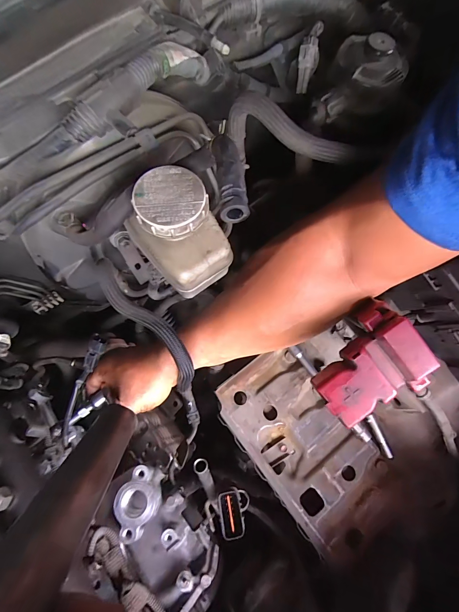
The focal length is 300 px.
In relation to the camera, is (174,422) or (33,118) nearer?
(33,118)

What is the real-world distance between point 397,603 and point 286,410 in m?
0.231

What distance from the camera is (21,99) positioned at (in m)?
0.221

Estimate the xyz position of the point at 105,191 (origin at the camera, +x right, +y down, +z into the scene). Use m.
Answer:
(-0.121, -0.111, 0.294)

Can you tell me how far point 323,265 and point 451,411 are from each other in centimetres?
32.0

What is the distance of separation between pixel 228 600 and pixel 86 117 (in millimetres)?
571

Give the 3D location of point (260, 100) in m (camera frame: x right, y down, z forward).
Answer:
(0.026, -0.172, 0.252)

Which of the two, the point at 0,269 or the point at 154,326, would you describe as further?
the point at 0,269

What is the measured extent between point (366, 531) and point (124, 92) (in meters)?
0.556

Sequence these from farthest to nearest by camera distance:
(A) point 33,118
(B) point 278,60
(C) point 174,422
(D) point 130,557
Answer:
(C) point 174,422 → (B) point 278,60 → (D) point 130,557 → (A) point 33,118

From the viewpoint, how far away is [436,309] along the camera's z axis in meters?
0.298

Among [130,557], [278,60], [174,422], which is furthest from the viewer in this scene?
[174,422]

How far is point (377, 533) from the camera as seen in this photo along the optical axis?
1.316 ft

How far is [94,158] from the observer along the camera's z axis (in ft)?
0.872

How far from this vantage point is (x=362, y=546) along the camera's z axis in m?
0.391

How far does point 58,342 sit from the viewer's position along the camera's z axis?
17.83 inches

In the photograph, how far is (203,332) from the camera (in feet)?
1.054

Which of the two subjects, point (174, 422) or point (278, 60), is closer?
point (278, 60)

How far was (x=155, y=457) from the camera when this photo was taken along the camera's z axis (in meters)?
0.418

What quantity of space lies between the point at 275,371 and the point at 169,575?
0.267m

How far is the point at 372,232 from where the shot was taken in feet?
0.746

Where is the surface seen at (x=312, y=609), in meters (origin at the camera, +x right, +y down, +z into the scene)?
(0.099, 0.361, 0.358)

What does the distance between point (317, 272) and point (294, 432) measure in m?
0.271
